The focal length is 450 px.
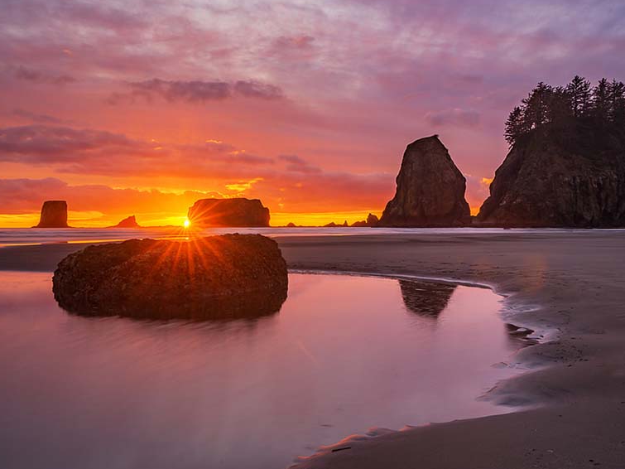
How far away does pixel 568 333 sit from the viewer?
604 cm

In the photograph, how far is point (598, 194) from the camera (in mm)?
75150

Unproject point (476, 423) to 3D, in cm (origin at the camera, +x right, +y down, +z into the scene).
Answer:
(122, 141, 333)

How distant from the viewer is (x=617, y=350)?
16.2 feet

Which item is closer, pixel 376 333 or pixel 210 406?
pixel 210 406

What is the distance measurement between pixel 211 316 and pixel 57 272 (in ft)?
15.4

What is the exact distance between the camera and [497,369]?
4816 mm

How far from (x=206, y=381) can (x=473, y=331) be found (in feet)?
13.4

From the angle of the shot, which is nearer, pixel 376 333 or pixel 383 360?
pixel 383 360

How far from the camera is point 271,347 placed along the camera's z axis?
5.93 meters

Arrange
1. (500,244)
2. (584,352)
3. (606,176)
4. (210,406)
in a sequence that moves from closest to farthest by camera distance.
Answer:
(210,406)
(584,352)
(500,244)
(606,176)

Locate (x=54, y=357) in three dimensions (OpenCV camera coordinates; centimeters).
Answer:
(-317, 151, 551)

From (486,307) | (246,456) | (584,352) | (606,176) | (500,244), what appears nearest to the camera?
(246,456)

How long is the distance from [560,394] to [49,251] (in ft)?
90.3

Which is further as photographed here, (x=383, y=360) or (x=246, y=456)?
(x=383, y=360)

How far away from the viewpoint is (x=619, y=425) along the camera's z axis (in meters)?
3.02

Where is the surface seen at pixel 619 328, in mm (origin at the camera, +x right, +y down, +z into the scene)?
(4103, 1258, 5960)

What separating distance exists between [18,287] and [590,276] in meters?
14.8

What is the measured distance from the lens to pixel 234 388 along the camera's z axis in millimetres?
4380

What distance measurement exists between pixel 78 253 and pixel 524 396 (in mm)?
9795

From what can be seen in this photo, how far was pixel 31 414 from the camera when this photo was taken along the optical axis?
3.76m

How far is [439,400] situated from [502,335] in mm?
2890

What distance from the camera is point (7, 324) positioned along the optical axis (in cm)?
742
